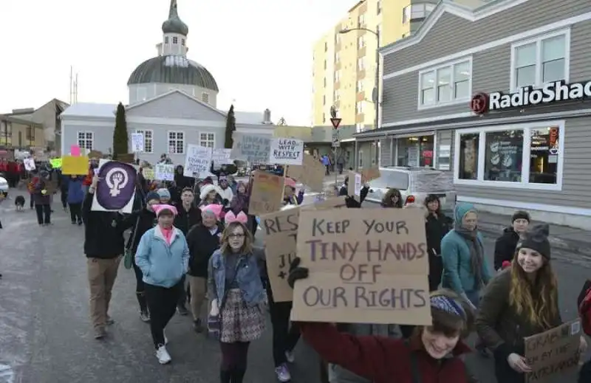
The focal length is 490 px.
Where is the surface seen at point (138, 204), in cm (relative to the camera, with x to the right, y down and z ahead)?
(-263, 21, 820)

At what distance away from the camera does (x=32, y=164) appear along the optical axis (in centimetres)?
2688

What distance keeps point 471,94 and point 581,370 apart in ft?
57.6

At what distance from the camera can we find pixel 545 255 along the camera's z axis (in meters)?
3.14

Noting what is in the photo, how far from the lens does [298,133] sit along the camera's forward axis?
206 feet

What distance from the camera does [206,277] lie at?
6238 millimetres

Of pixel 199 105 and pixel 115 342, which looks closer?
pixel 115 342

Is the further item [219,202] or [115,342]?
[219,202]

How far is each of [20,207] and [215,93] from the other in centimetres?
5118

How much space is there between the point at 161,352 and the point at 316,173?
486cm

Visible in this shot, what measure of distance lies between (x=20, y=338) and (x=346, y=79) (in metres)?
67.1

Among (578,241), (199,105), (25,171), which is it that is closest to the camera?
(578,241)

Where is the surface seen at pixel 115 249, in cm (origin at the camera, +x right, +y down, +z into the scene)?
(-223, 71, 606)

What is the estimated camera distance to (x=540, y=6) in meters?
16.5

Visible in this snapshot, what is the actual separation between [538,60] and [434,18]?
6166 mm

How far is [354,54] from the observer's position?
6638 centimetres

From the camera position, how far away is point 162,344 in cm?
526

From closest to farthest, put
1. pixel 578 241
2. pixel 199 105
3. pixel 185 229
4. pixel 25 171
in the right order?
pixel 185 229 < pixel 578 241 < pixel 25 171 < pixel 199 105

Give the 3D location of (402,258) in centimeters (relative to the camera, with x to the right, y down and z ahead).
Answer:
(52, 33, 237)

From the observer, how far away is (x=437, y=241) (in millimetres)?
5984

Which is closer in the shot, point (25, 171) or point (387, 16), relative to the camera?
point (25, 171)

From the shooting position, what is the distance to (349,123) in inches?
2721

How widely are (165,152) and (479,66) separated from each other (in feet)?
127
